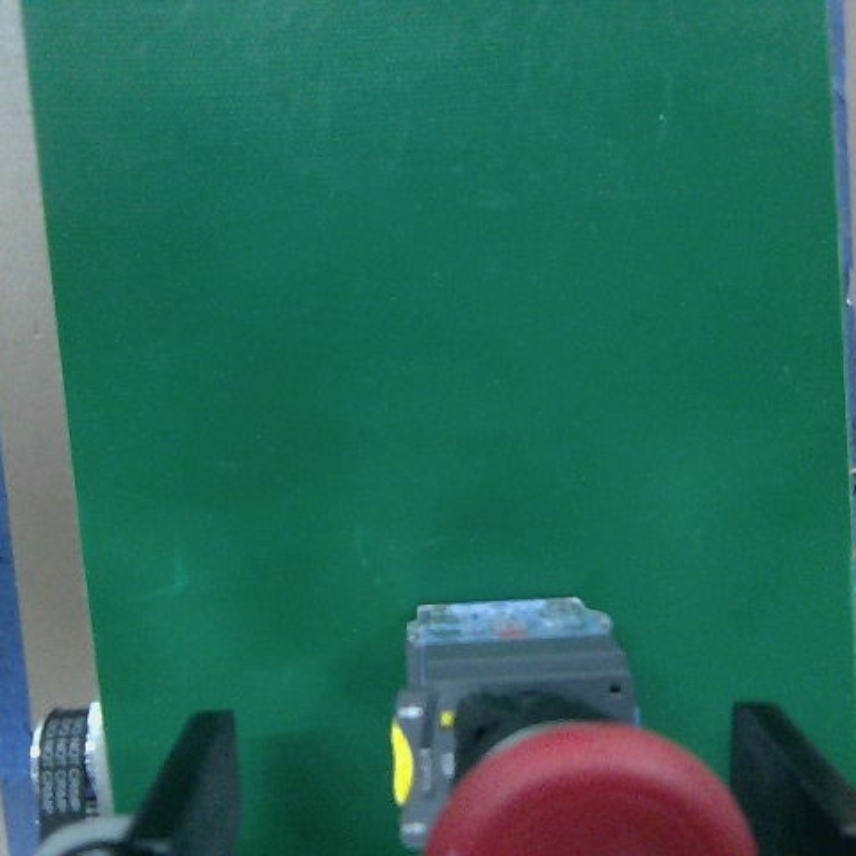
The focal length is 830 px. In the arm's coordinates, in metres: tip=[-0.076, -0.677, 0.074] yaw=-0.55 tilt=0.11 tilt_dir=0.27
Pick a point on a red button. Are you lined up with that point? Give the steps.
Red button: pixel (591, 808)
Going straight down, the gripper lands at: (478, 726)
Gap right in the image: about 0.008 m
Gap up in the image: about 0.007 m (as if seen from straight overhead; perspective puts the point's pixel below the landing spot)
Image right, in the arm's axes = (cos(yaw), sin(yaw)) = (cos(-0.55), sin(-0.55)) = (0.853, -0.523)
Image up, in the arm's axes = (-sin(yaw), cos(yaw)) = (0.523, 0.853)
Move = gap right * image right + gap up * image up = 0.008 * (0.853, -0.523) + 0.007 * (0.523, 0.853) = (0.010, 0.002) m
Goal = tip + move = (-0.076, -0.677) + (0.010, 0.002) = (-0.066, -0.675) m
Length of the move = sqrt(0.010^2 + 0.002^2) = 0.010 m
Lined up (within 0.02 m)? 0.010 < 0.02, so yes
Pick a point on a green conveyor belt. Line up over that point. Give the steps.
Green conveyor belt: pixel (432, 357)
Going straight down, the gripper lands at: (478, 726)
Gap right in the image: about -0.008 m
Gap up in the image: about 0.072 m
Image right, in the arm's axes = (cos(yaw), sin(yaw)) = (cos(-0.55), sin(-0.55)) = (0.853, -0.523)
Image up, in the arm's axes = (-sin(yaw), cos(yaw)) = (0.523, 0.853)
Move = gap right * image right + gap up * image up = -0.008 * (0.853, -0.523) + 0.072 * (0.523, 0.853) = (0.031, 0.066) m
Goal = tip + move = (-0.076, -0.677) + (0.031, 0.066) = (-0.045, -0.611) m
Length of the move = sqrt(0.031^2 + 0.066^2) = 0.073 m
Lined up before moving (within 0.02 m)? 0.073 >= 0.02, so no
